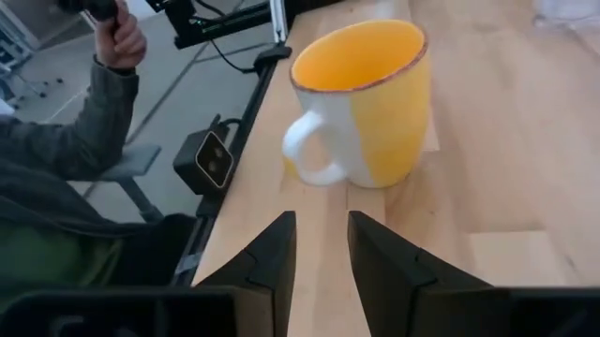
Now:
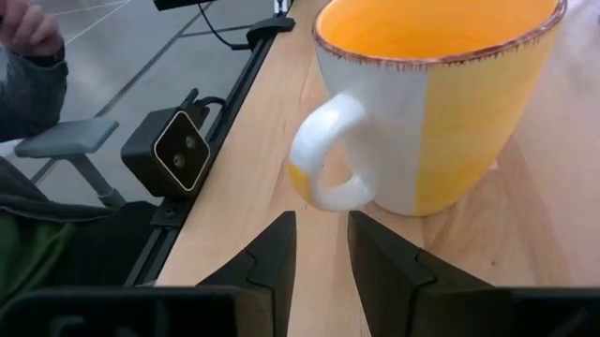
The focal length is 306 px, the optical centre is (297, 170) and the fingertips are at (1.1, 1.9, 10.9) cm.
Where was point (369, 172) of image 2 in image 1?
[337, 157]
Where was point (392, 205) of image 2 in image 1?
[360, 181]
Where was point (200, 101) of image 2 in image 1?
[222, 123]
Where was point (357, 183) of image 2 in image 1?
[334, 167]
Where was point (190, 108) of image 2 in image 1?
[216, 128]
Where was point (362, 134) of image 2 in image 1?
[326, 135]
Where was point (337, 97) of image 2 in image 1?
[306, 114]
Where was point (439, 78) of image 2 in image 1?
[357, 99]
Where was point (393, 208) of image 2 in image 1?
[362, 183]
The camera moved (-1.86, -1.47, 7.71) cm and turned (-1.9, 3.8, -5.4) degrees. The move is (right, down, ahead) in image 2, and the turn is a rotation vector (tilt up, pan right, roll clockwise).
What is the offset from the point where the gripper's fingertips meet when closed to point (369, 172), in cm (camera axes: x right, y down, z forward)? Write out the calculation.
In image 1: (337, 157)
Lens distortion: small
Corrected for the turn = (337, 157) rotated by (1.9, -3.8, 5.4) degrees = (318, 150)
Parallax in x = 318 - 369 = -51 px
Pixels from centre = 318 - 297 = 21 px
Depth = (focal length · move right - pixels from centre · move ahead) / parallax = (306 · (-1.86) - 21 · 7.71) / (-51) = (-569.16 - 161.91) / (-51) = -731.07 / (-51) = 14.3 cm
Right of the camera = (x - centre x) · depth / focal length = (369 - 297) · 14.3 / 306 = 3.4 cm
Down from the camera = (y - centre y) · depth / focal length = (172 - 170) · 14.3 / 306 = 0.1 cm
Offset = (right, down, depth) - fingertips = (3.4, 0.1, 14.3) - (1.1, 1.9, 10.9) = (2.3, -1.8, 3.4) cm
Between the fingers? no
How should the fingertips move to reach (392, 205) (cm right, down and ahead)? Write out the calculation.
In image 1: (360, 181)
Lens distortion: small
Corrected for the turn = (360, 181) rotated by (1.9, -3.8, 5.4) degrees = (338, 176)
Parallax in x = 338 - 392 = -54 px
Pixels from centre = 338 - 297 = 41 px
Depth = (focal length · move right - pixels from centre · move ahead) / parallax = (306 · (-1.86) - 41 · 7.71) / (-54) = (-569.16 - 316.11) / (-54) = -885.27 / (-54) = 16.4 cm
Right of the camera = (x - centre x) · depth / focal length = (392 - 297) · 16.4 / 306 = 5.1 cm
Down from the camera = (y - centre y) · depth / focal length = (205 - 170) · 16.4 / 306 = 1.9 cm
Offset = (right, down, depth) - fingertips = (5.1, 1.9, 16.4) - (1.1, 1.9, 10.9) = (4.0, 0.0, 5.5) cm
Between the fingers? no
